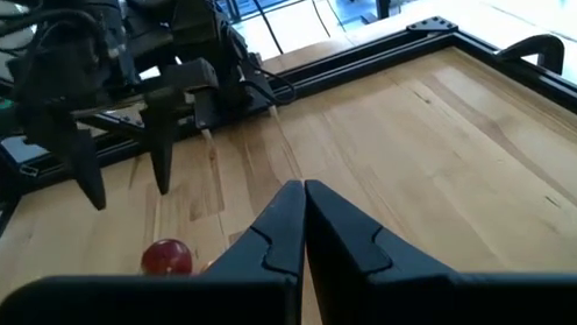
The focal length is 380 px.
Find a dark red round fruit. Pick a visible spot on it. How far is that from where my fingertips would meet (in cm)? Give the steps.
Where the fingertips would meet: at (309, 191), depth ≈ 10.9 cm
Dark red round fruit: at (165, 258), depth ≈ 35.3 cm
Forward = object depth - fingertip depth = 35.3 - 10.9 = 24.4 cm
Right of the fingertips ≈ -11.1 cm
Down from the fingertips ≈ 10.4 cm
Total distance = √(forward² + right² + down²) = √(24.4² + (-11.1)² + 10.4²) = 28.8 cm
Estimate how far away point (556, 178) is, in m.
0.355
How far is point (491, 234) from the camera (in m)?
0.327
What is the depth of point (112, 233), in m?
0.457
